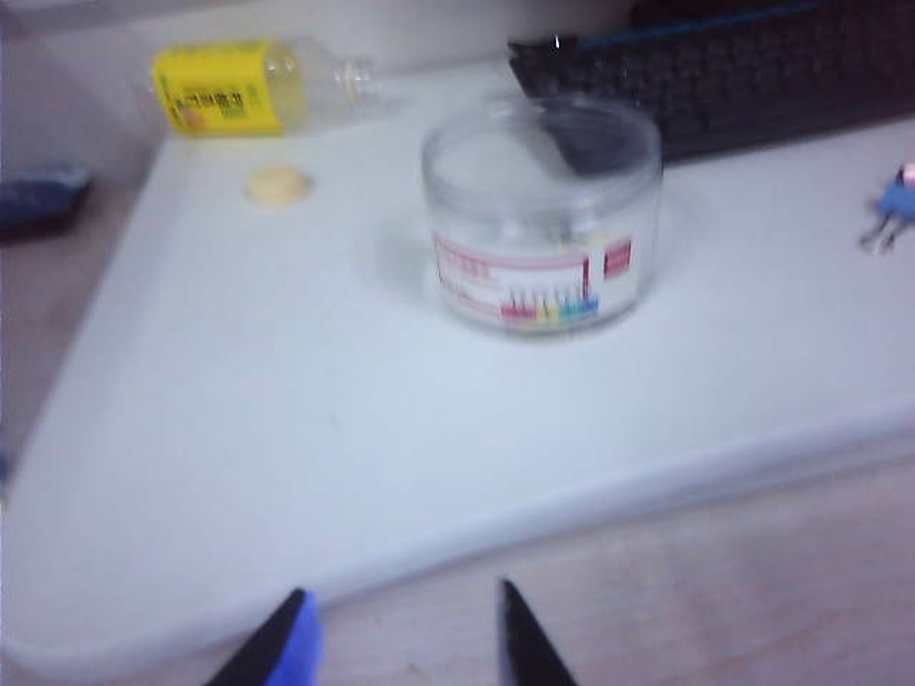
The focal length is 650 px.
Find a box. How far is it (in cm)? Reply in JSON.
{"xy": [541, 216], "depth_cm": 23.9}
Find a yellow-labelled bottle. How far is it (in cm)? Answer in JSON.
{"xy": [243, 87], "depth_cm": 44.9}
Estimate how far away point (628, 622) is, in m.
0.240
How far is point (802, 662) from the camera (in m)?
0.222
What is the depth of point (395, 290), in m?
0.315
